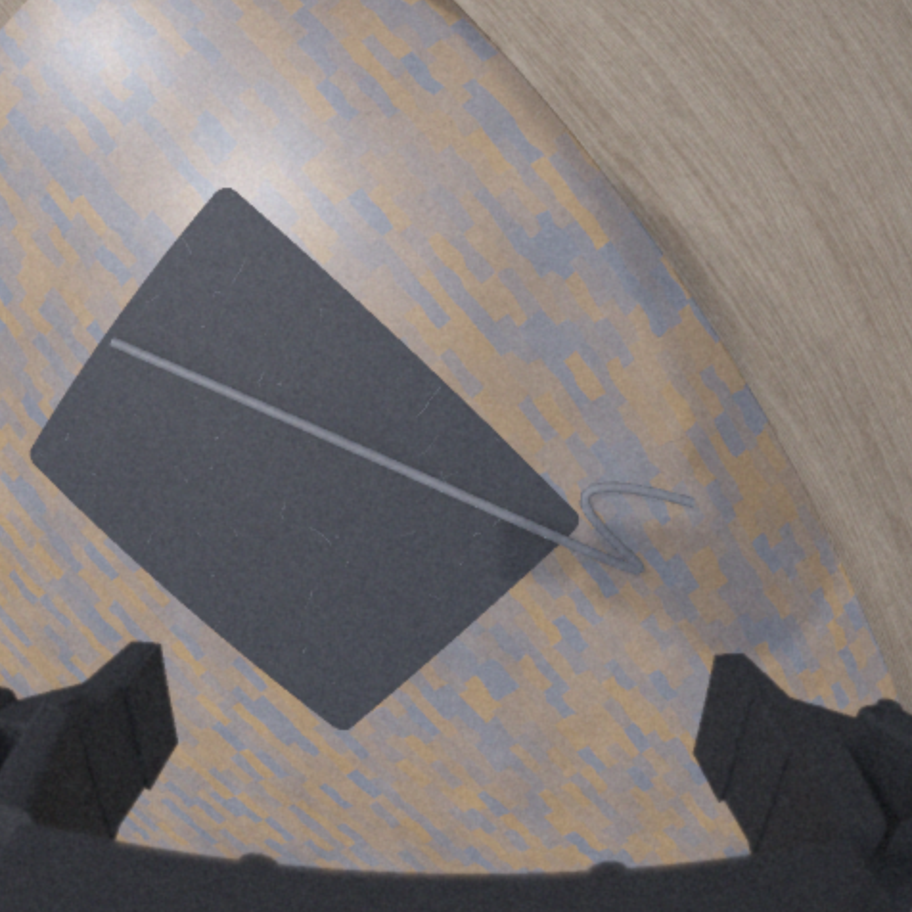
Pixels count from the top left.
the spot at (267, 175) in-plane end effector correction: Left by 0.10 m, up by 0.16 m
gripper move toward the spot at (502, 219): Right by 0.03 m, up by 0.13 m, forward by 0.27 m
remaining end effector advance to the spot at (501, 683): 0.28 m
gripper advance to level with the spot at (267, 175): 0.27 m
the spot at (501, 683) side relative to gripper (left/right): Right
